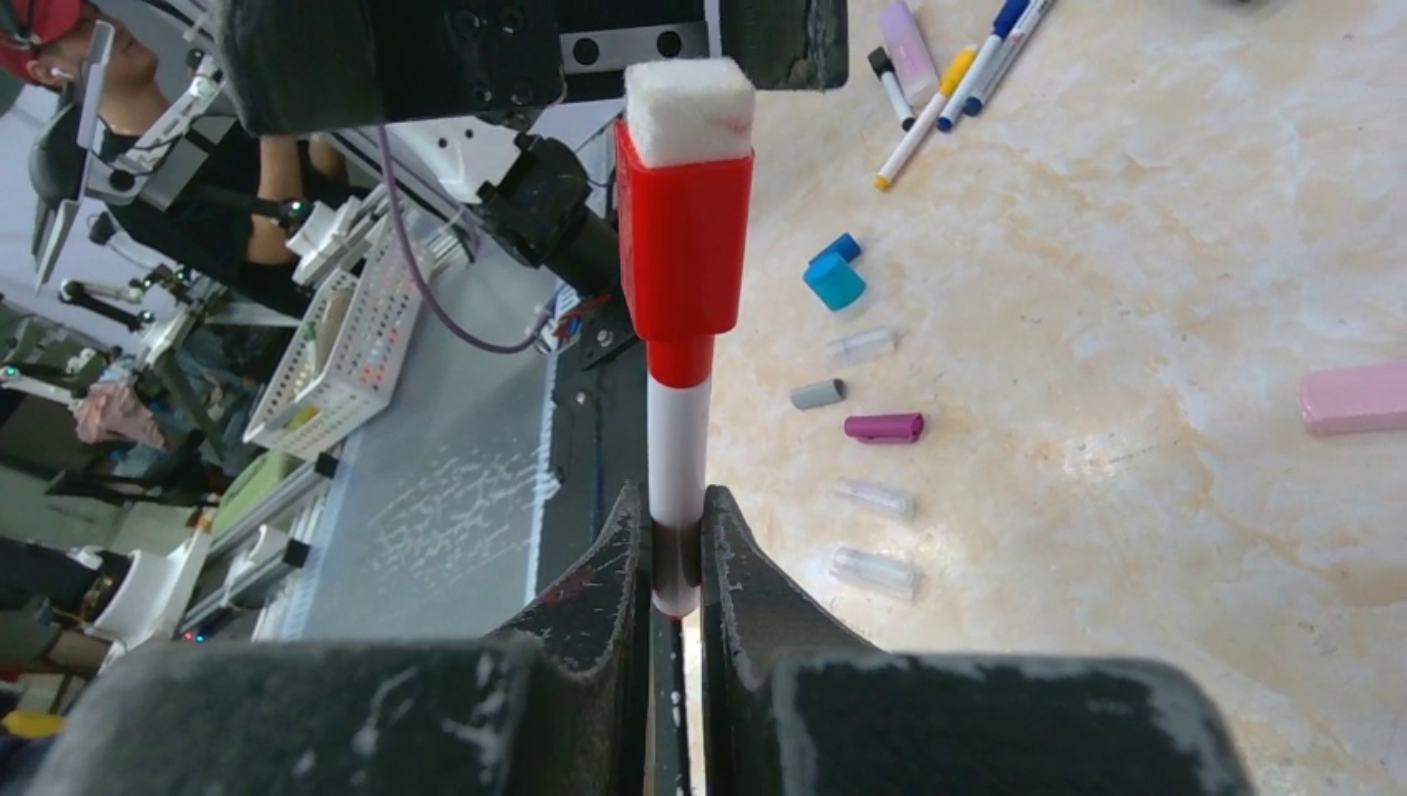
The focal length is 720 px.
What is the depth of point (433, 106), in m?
0.165
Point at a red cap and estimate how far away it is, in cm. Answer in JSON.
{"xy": [681, 199], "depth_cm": 7.7}
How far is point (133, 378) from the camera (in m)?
2.870
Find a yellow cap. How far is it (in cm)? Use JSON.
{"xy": [964, 58], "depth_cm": 46.4}
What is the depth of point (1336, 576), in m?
0.228
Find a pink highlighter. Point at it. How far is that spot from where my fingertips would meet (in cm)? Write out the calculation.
Where the fingertips would meet: pixel (684, 502), depth ≈ 14.9 cm
Pink highlighter: pixel (1356, 397), depth ≈ 23.7 cm
Forward = object depth - fingertip depth = 23.7 - 14.9 = 8.8 cm
Right of the fingertips ≈ 22.2 cm
Down from the fingertips ≈ -2.2 cm
Straight-line distance = sqrt(forward^2 + right^2 + down^2) = sqrt(8.8^2 + 22.2^2 + (-2.2)^2) = 24.0 cm
